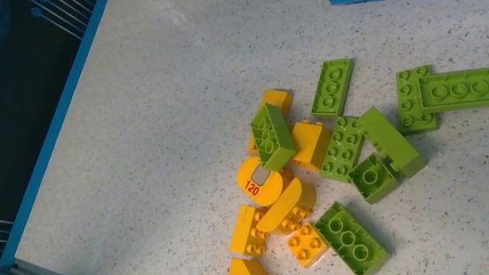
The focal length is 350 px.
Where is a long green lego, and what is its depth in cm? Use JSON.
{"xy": [356, 246], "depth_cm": 29.0}
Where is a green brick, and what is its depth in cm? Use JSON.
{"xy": [469, 88], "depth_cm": 29.1}
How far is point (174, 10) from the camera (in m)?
0.607
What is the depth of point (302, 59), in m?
0.416
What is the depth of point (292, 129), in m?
0.370
